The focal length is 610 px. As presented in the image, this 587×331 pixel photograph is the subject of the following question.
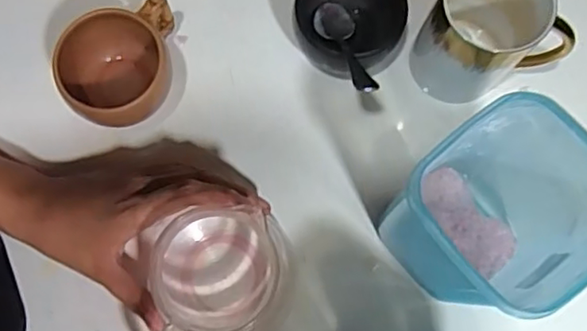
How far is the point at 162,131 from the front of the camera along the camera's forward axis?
472 mm

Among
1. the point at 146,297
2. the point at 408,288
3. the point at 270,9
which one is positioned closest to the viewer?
the point at 146,297

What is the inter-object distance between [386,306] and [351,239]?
0.177 feet

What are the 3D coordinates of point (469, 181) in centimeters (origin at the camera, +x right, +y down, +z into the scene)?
(13.1, 1.1, 46.7)

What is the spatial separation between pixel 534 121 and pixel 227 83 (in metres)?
0.24

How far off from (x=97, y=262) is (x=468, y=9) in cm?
32.7

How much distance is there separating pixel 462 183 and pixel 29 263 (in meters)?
0.32

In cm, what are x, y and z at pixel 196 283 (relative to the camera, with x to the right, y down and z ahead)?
(-7.2, 8.6, 44.7)

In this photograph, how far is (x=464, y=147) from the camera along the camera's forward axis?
420 mm

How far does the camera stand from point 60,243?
1.327 ft

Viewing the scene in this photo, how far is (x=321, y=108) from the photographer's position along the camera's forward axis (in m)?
0.48

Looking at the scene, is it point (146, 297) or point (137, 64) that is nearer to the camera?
point (146, 297)

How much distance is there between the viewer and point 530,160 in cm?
38.5

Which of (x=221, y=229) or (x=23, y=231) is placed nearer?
(x=23, y=231)

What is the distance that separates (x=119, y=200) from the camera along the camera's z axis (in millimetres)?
399

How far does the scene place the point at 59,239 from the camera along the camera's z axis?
40.3 cm

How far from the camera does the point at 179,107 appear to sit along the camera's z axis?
0.48 m

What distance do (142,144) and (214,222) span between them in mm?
85

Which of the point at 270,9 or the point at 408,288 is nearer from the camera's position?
the point at 408,288

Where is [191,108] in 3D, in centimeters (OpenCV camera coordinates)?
(-8.2, -4.6, 48.1)

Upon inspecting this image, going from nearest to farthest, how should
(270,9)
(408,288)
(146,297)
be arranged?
1. (146,297)
2. (408,288)
3. (270,9)

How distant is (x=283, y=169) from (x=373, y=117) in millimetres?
82

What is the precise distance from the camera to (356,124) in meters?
0.47
